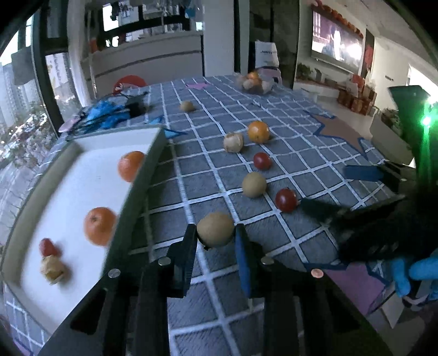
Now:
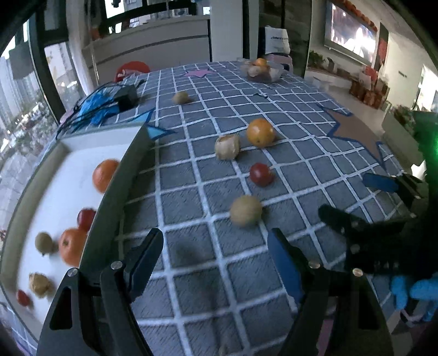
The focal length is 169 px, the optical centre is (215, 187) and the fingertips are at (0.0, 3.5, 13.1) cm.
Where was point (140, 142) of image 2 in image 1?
[160, 139]
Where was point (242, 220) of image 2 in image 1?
[252, 191]
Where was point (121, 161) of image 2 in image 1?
[147, 152]
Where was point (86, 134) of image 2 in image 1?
[101, 135]
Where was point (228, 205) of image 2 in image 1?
[239, 184]
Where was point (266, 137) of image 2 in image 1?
[263, 135]
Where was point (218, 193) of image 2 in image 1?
[230, 175]
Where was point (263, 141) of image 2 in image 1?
[261, 138]
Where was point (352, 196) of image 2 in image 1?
[337, 177]
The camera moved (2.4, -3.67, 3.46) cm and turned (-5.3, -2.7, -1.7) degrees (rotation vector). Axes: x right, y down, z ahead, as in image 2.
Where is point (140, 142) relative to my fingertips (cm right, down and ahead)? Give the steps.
In image 1: (160, 139)
Lens distortion: too large to triangulate
Depth ≈ 17.7 cm
Right of the camera ≈ -8.7 cm
Down from the camera ≈ -5.2 cm
Offset = (right, down, depth) - fingertips = (-8.7, -5.2, 17.7) - (0.0, 3.5, 13.1) = (-8.7, -8.7, 4.6) cm
Between the fingers? no
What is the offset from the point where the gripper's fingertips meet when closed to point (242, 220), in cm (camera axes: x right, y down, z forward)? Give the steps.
In image 1: (252, 191)
Lens distortion: small
Without the rotation = (252, 191) rotated by (5.3, 2.7, 1.7) degrees = (261, 177)
Shift in y = 177 - 220 = -43 px
Pixels from centre = 177 - 187 = -10 px
Depth = (focal length · move down - pixels from centre · move ahead) / shift = (169 · (-3.67) - (-10) · 3.46) / (-43) = (-620.23 - (-34.6)) / (-43) = -585.63 / (-43) = 13.6 cm
Right of the camera = (x - centre x) · depth / focal length = (242 - 215) · 13.6 / 169 = 2.2 cm
Down from the camera = (y - centre y) · depth / focal length = (220 - 187) · 13.6 / 169 = 2.7 cm
Offset = (right, down, depth) - fingertips = (2.2, 2.7, 13.6) - (0.0, 3.5, 13.1) = (2.2, -0.8, 0.5) cm
Between the fingers? maybe
